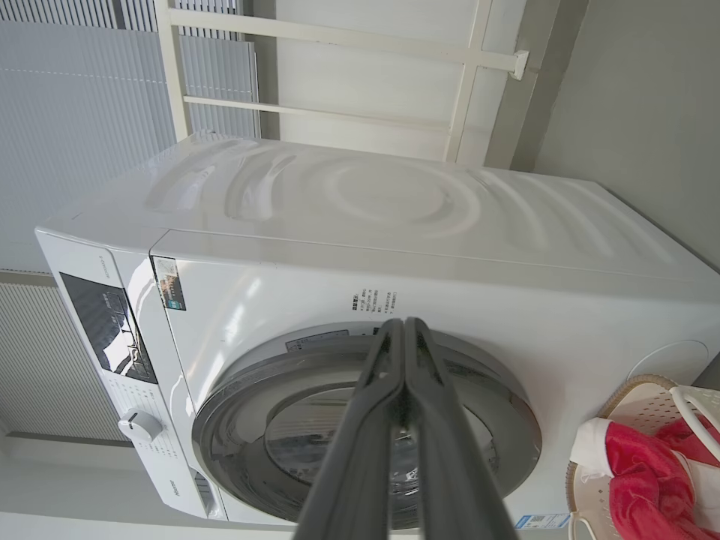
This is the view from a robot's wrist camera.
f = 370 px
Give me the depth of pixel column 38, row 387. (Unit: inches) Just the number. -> 75.2
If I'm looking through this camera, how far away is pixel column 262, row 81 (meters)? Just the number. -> 1.189
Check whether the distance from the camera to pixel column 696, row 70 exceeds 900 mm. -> Nope.
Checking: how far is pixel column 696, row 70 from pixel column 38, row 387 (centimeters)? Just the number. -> 269.2
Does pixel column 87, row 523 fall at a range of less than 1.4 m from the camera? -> Nope.
